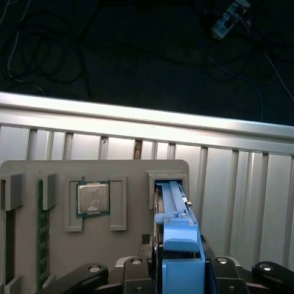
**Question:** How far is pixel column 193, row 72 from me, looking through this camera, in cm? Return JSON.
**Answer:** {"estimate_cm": 114.8}

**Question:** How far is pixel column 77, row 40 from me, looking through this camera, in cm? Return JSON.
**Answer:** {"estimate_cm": 112.1}

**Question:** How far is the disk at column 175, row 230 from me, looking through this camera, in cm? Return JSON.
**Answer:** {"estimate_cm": 12.2}

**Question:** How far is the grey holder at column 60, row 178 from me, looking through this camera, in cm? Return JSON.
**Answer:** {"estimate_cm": 26.9}

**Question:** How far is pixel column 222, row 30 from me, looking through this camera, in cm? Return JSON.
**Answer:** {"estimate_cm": 114.9}

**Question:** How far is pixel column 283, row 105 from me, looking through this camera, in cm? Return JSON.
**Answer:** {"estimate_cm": 117.1}

